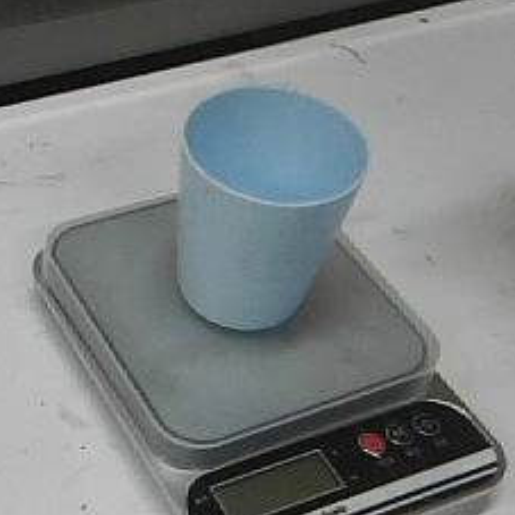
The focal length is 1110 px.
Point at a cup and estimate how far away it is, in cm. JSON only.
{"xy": [271, 175], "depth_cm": 47.9}
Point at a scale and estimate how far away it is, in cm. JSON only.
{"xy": [307, 443], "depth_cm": 47.1}
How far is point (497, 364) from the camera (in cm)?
54.2
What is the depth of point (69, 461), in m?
0.482
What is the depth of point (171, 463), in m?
0.457
